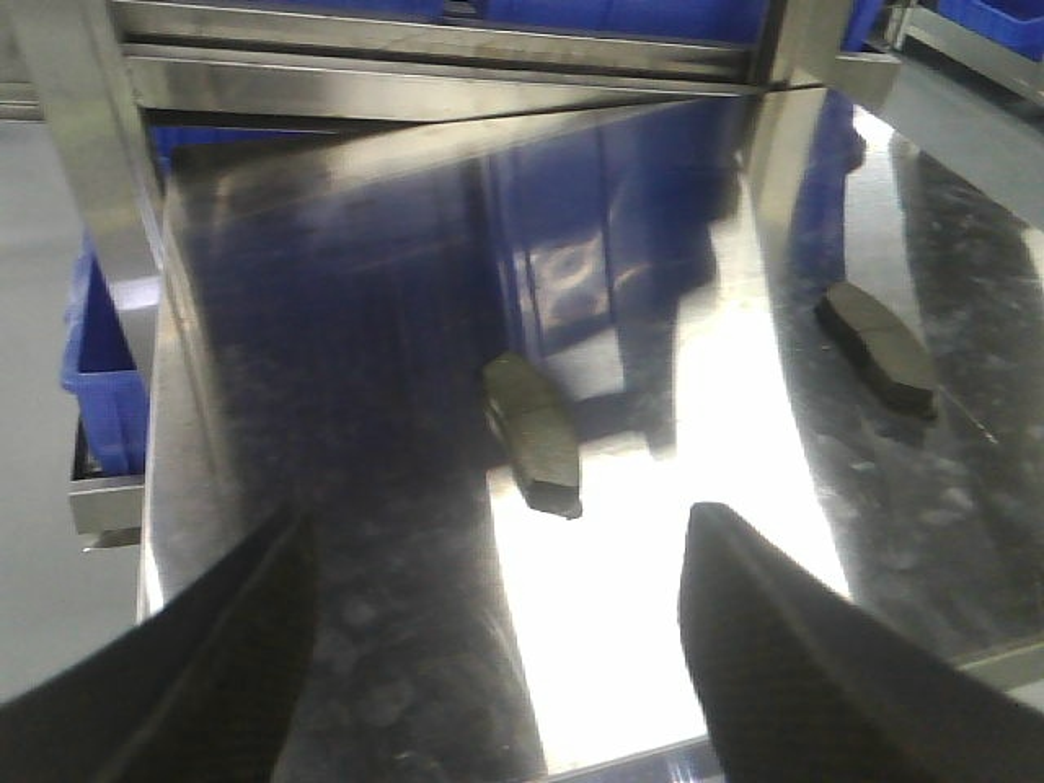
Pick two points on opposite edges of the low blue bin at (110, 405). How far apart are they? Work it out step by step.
Actual span ≈ 21.4 cm
Opposite edges: (71, 300), (136, 473)
Apparent span = √((136 − 71)² + (473 − 300)²) = 185 px
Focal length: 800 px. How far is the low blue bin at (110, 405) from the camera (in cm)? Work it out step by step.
Distance = focal length × actual span ÷ apparent span = 800 × 21.4 ÷ 185 = 92.5 cm
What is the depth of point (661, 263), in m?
0.545
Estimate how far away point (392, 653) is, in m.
0.323
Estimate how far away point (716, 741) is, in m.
0.106
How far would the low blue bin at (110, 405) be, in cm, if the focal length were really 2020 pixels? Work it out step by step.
Distance = focal length × actual span ÷ apparent span = 2020 × 21.4 ÷ 185 = 233.7 cm
